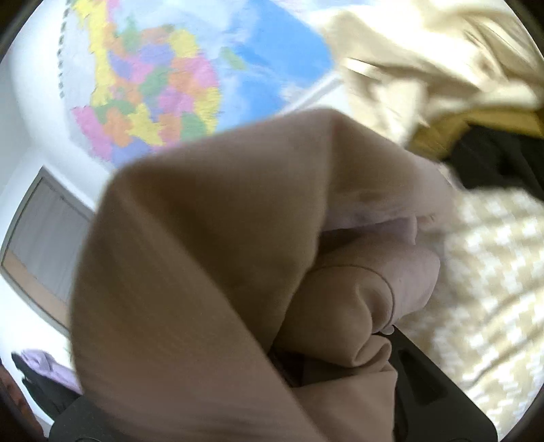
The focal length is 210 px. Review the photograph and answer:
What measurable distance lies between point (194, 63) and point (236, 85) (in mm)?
80

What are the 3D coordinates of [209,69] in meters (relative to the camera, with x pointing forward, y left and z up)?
(0.248, 0.095, 0.234)

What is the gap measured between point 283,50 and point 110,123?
479 mm

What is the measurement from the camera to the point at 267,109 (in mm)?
297

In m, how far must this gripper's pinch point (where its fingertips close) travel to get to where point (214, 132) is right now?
0.334

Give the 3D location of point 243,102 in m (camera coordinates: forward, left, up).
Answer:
(0.294, 0.045, 0.191)

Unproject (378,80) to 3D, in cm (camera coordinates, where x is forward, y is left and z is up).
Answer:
(13.1, -9.0, 12.0)

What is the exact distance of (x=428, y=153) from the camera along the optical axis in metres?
0.179

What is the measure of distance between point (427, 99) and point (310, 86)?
16.6 cm

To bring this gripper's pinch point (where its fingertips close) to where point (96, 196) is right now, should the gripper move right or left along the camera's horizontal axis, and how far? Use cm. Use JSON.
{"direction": "left", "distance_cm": 107.8}

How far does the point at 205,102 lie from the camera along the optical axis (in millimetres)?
309

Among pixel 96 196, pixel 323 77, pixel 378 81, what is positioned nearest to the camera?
pixel 378 81

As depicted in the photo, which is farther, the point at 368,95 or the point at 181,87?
the point at 181,87

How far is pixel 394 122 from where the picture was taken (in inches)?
5.84

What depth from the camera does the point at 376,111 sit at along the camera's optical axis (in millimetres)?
162

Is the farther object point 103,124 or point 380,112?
point 103,124

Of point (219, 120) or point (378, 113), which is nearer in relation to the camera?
point (378, 113)

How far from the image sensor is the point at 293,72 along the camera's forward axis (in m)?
0.231

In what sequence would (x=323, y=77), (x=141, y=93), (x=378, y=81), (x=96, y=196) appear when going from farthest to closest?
(x=96, y=196)
(x=141, y=93)
(x=323, y=77)
(x=378, y=81)

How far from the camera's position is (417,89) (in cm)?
11.0

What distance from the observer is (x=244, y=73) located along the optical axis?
0.811 ft

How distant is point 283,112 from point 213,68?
5.15 inches

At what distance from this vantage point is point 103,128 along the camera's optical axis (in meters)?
0.406

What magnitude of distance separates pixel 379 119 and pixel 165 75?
1.123 ft

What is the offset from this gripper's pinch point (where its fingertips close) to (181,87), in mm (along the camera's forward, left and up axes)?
(155, 157, 269)

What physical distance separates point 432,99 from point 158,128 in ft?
1.592
